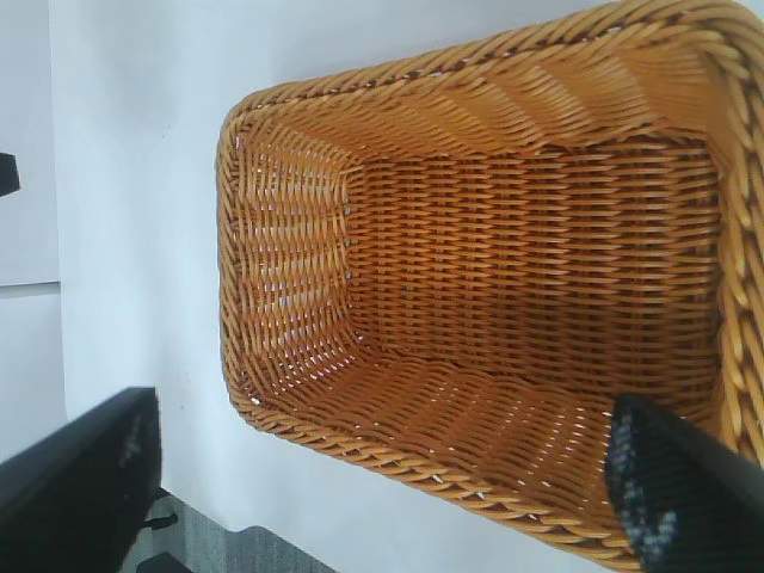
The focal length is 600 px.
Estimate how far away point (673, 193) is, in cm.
26.3
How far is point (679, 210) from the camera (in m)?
0.261
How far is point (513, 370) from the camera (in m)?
0.317
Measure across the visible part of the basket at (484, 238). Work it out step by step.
True size ≈ 18.7 cm
Edges: (490, 38), (490, 517)
Size in the image = 517 - 38 = 479 px
